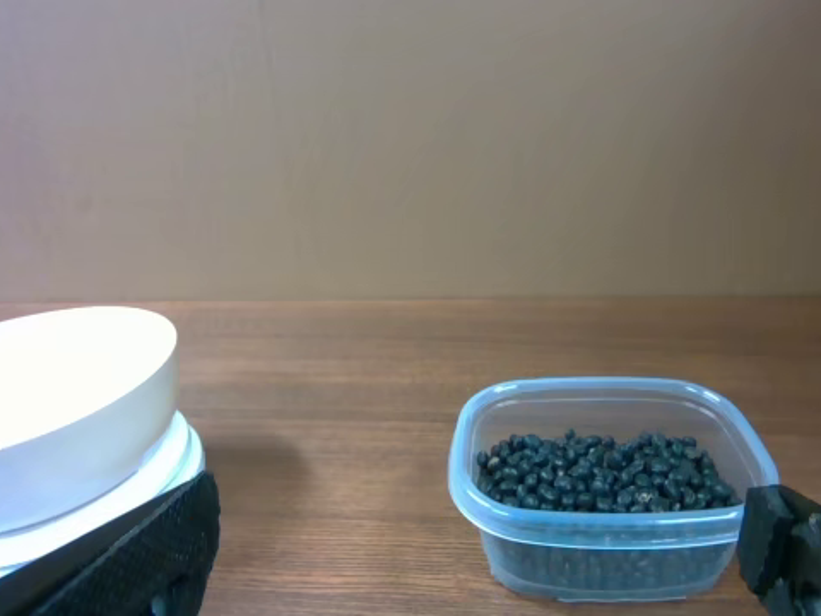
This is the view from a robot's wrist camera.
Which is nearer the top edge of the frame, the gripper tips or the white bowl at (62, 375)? the white bowl at (62, 375)
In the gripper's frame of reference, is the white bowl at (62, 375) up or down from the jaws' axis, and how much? down by 13.0 centimetres
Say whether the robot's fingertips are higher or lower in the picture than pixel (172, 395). lower
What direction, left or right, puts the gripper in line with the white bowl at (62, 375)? left
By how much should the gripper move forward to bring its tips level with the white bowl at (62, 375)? ~25.2 centimetres
